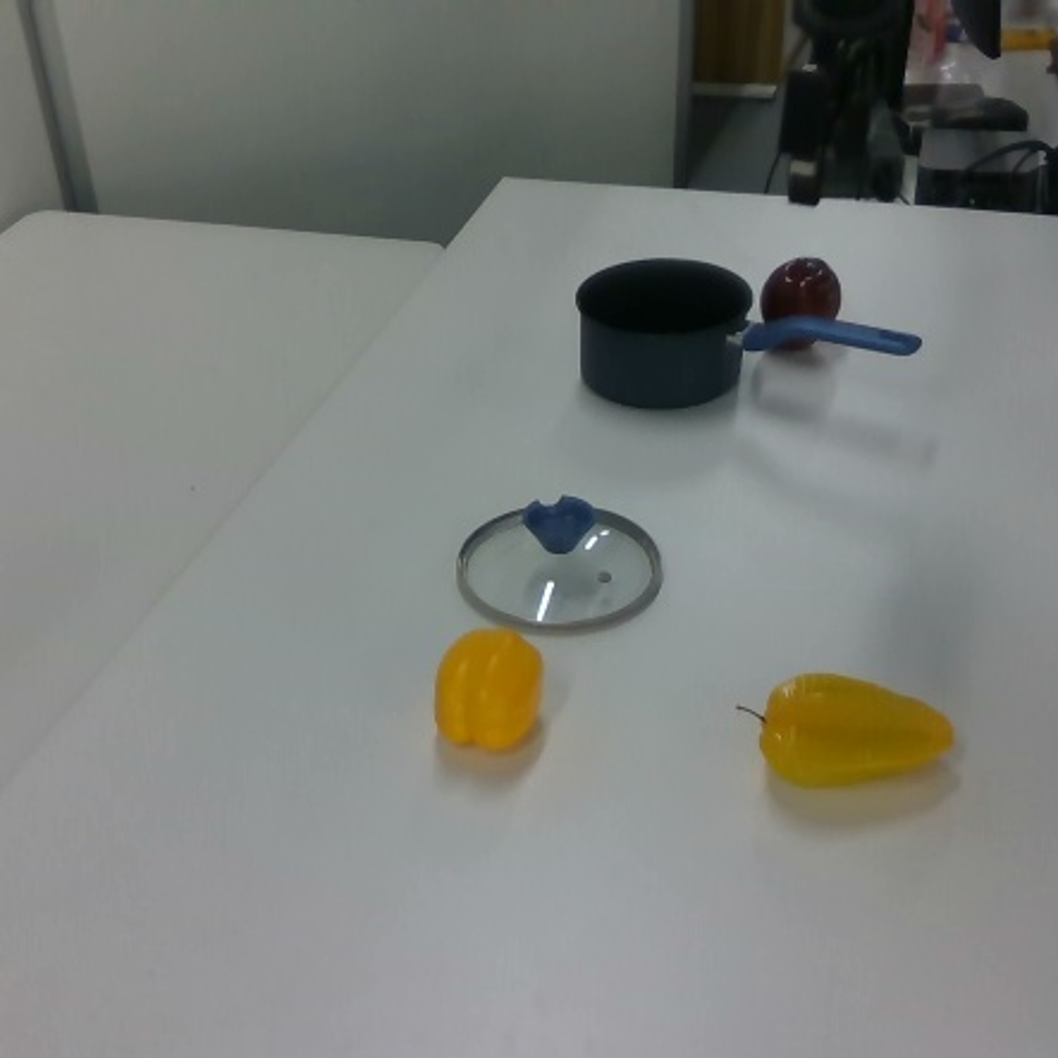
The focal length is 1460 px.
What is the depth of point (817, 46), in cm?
97.7
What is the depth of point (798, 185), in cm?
102.0
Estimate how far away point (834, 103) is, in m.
1.01
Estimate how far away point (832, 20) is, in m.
0.96
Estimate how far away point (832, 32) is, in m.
0.97
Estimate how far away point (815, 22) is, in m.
0.97
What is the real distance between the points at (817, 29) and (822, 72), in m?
0.04
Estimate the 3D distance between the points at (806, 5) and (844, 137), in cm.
14.0
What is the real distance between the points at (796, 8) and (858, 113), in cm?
12.0
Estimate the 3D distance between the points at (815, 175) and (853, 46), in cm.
8.7
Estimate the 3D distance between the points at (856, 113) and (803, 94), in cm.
12.4
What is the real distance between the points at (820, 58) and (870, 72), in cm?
6.0
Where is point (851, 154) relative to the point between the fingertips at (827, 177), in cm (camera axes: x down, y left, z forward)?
-2.5, -2.5, 2.5
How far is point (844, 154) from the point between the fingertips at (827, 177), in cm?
4.3
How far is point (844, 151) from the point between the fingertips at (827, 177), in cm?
4.3
